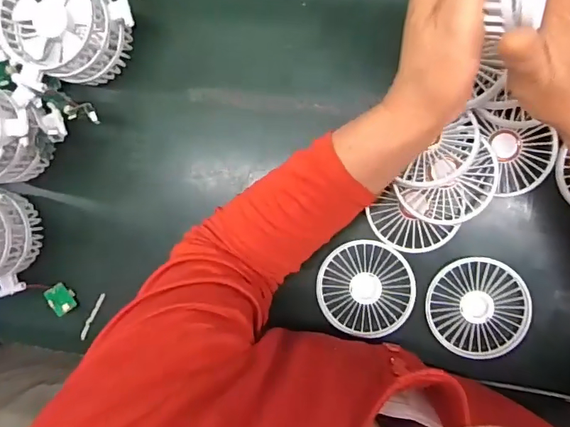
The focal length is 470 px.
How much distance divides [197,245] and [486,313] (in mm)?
259

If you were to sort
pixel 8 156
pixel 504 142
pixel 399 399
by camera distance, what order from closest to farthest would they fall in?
pixel 399 399 < pixel 504 142 < pixel 8 156

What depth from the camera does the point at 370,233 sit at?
0.431 meters

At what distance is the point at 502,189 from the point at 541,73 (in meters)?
0.160

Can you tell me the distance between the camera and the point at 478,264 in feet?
1.353

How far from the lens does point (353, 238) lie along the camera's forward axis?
17.15 inches

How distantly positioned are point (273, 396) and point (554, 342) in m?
0.289

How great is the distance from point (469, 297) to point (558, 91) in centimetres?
20.9

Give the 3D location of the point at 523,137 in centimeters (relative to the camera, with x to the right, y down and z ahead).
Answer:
(20.6, -6.6, 39.4)

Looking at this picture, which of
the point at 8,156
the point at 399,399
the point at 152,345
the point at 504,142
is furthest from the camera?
the point at 8,156

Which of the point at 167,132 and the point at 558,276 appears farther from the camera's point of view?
the point at 167,132

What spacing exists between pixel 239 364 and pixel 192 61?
1.034 feet

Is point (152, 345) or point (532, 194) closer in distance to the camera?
point (152, 345)

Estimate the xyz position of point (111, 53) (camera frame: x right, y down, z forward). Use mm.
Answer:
(-163, -151, 455)

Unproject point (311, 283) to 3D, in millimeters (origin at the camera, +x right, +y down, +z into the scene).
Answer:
(25, 65, 438)

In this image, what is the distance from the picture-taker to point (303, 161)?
343mm

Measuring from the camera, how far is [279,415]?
0.249 meters

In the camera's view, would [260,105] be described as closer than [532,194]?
No

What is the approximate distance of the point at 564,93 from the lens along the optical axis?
10.52 inches

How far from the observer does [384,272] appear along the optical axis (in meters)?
0.431

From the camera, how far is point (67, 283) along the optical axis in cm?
50.2

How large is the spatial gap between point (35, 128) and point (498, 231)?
0.427m

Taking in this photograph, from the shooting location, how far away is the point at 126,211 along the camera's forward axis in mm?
491
